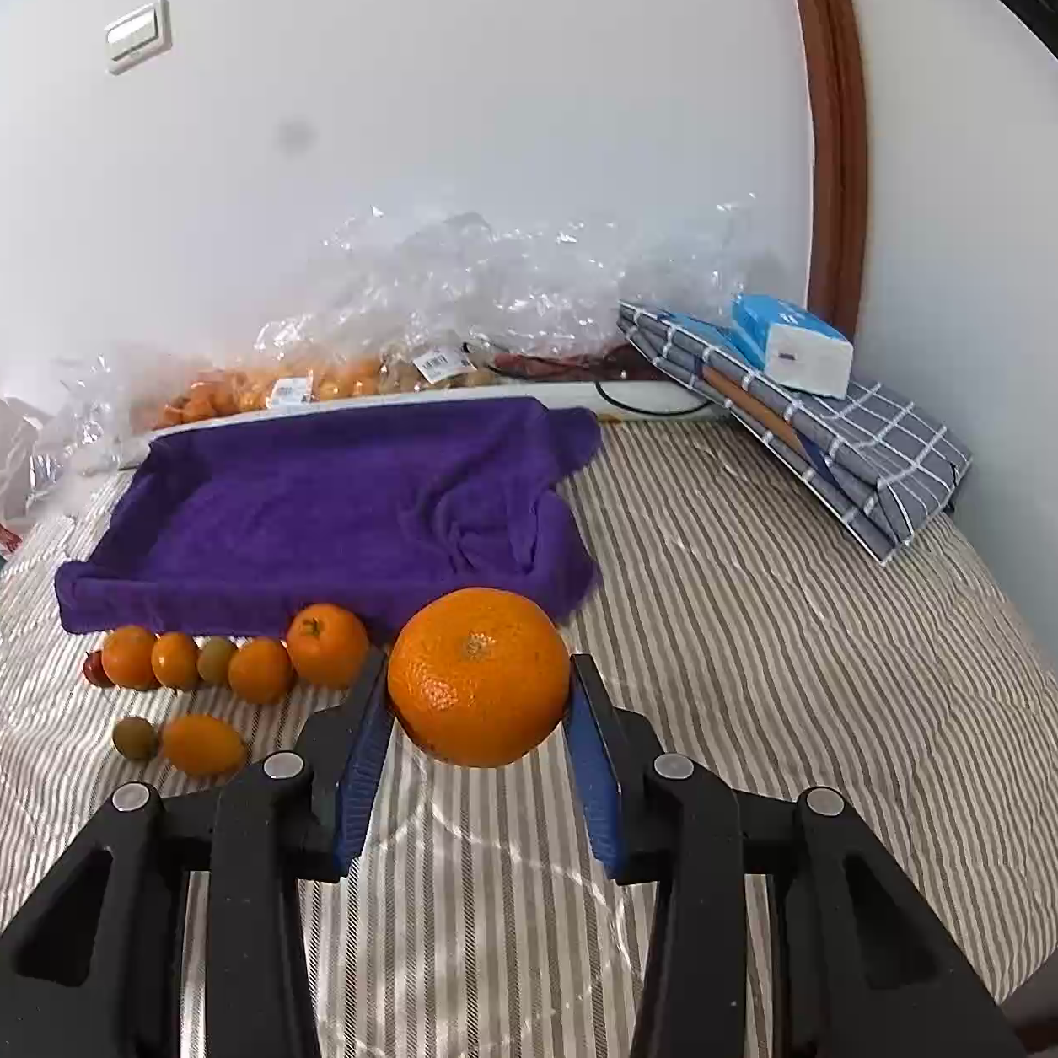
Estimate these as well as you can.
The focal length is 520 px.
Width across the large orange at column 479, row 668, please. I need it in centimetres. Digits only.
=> 3.6
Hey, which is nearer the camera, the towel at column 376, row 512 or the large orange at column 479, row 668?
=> large orange
